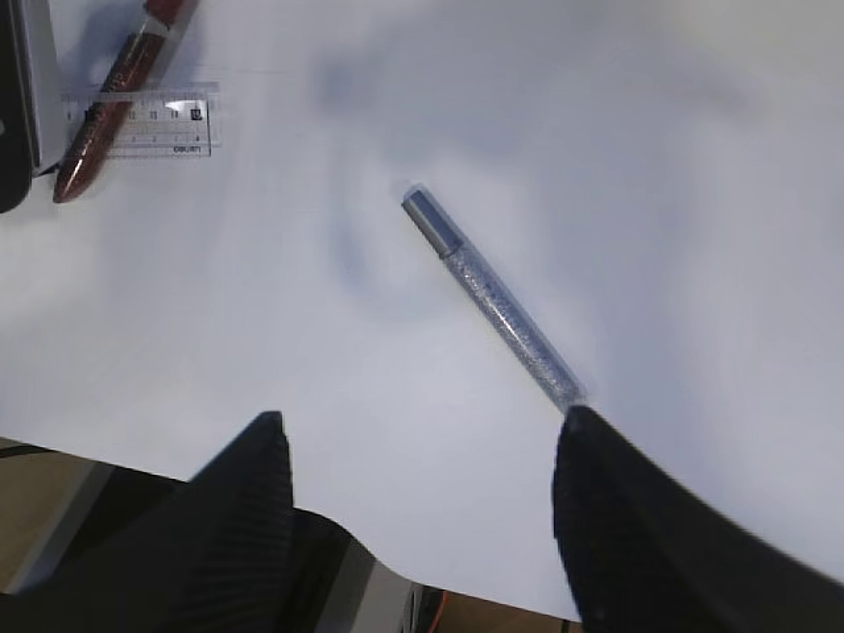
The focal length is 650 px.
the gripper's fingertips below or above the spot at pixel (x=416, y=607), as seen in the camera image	above
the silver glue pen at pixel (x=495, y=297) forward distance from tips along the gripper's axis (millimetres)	172
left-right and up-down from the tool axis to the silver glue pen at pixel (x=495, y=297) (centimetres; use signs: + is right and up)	[+3.9, -5.3]
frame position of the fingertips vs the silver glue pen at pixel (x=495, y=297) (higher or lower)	lower
